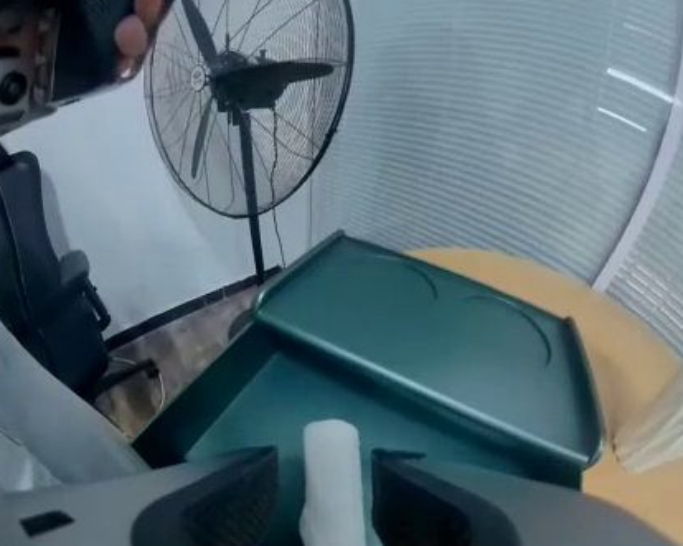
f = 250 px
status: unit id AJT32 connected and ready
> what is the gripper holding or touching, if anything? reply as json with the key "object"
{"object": "white rounded stick-like object"}
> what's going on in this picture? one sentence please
a gripper is over a dark green tray or box on a round wooden table, with a white object between its jaws and a big black fan, an office chair and window blinds in the background.
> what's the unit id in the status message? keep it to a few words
AJT32
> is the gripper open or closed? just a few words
partly open, around something
> Is the camera more than 80 centimeters away from the surface at 233,249?
yes
> Let me know the depth of the surface at 159,274. Reply in plain English.
I'd estimate 116.5 centimeters.
